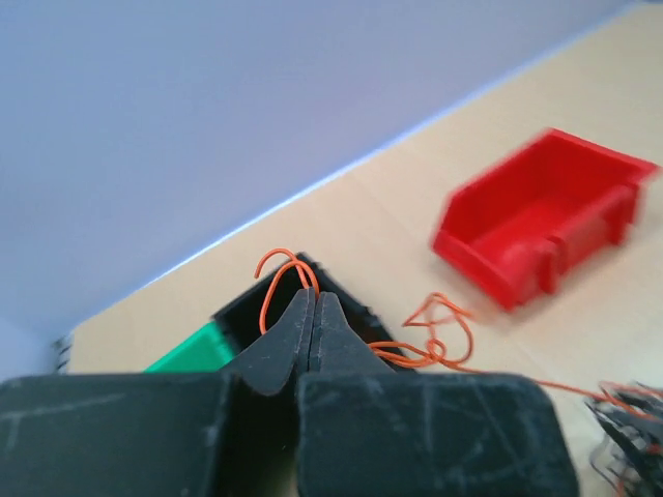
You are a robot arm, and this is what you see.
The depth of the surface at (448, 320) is 0.42 meters.
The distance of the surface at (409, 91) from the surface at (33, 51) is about 0.49 meters.
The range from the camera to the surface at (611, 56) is 0.62 meters.
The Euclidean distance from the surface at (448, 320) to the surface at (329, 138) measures 0.35 meters.
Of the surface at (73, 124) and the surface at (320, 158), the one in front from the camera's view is the surface at (73, 124).
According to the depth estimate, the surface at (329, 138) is 0.63 meters from the camera.
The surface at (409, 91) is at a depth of 0.64 meters.
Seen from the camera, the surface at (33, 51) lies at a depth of 0.43 meters.
